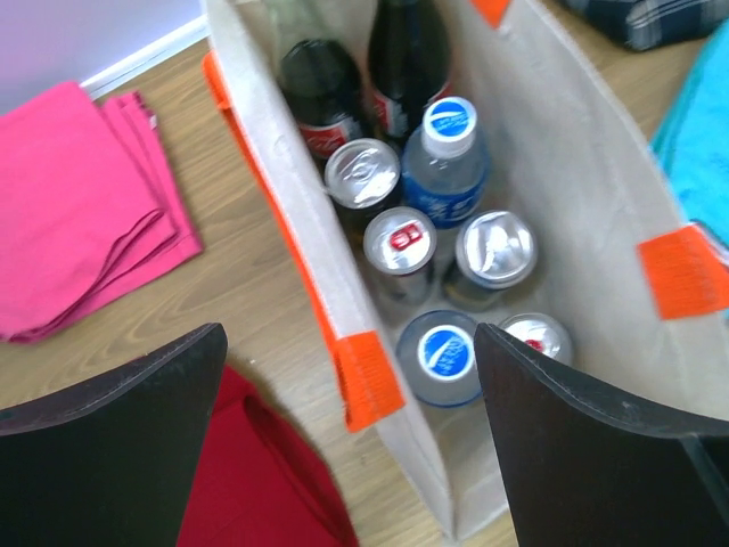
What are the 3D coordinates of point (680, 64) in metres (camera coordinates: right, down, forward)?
(0.335, -0.229, 0.472)

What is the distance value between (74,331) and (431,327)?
0.445m

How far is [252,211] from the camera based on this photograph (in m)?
0.501

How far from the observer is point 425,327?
0.255m

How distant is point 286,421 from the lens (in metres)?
0.443

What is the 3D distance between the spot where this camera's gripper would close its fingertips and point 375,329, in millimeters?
78

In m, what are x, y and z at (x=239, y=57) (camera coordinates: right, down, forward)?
(-0.072, -0.126, 0.251)

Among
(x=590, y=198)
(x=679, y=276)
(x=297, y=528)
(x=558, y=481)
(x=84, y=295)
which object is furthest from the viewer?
(x=84, y=295)

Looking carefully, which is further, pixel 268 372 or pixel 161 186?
pixel 161 186

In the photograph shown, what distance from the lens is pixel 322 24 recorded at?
0.955 feet

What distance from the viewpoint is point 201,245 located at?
496mm

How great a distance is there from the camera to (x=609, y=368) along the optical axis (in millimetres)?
278

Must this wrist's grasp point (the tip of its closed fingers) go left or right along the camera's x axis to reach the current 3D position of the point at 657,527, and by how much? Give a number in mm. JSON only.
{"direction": "right", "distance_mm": 46}

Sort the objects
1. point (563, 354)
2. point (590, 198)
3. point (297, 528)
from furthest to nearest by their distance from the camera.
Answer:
1. point (297, 528)
2. point (563, 354)
3. point (590, 198)

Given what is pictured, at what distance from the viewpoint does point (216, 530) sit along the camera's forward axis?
0.391 meters

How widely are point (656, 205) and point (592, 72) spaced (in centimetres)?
7.2

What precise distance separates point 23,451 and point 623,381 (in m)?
0.284

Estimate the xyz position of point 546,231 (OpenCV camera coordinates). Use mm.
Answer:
(136, -36, 338)

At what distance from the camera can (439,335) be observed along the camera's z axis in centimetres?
23.9

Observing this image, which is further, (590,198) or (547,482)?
(590,198)

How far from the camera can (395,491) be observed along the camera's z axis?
41.7cm

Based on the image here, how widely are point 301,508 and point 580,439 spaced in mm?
375

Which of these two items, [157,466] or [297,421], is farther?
[297,421]

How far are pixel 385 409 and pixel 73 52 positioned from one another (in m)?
0.601

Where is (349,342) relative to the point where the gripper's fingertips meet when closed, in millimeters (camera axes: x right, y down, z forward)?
(-2, 10, 53)

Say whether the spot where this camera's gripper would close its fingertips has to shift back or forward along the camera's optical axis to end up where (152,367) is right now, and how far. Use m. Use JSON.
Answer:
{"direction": "back", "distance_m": 0.046}

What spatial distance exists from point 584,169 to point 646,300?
0.270 feet
